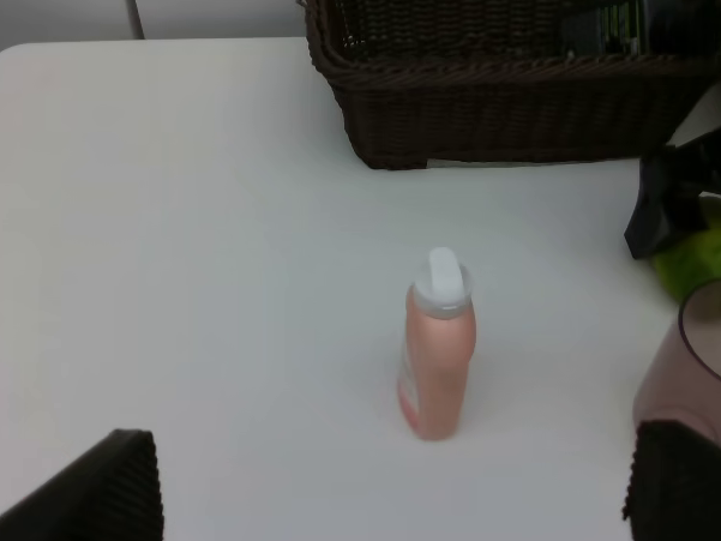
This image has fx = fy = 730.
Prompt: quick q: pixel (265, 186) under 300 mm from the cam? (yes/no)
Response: no

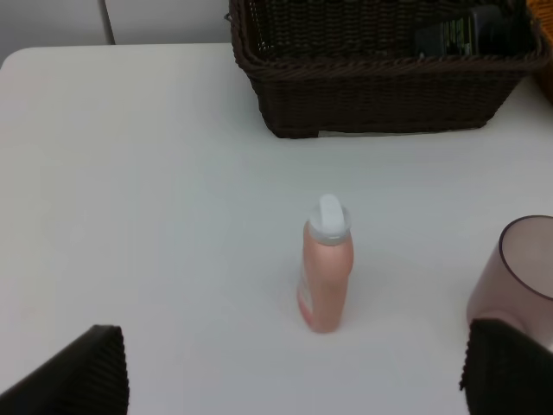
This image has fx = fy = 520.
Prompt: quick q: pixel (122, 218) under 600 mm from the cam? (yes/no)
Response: yes

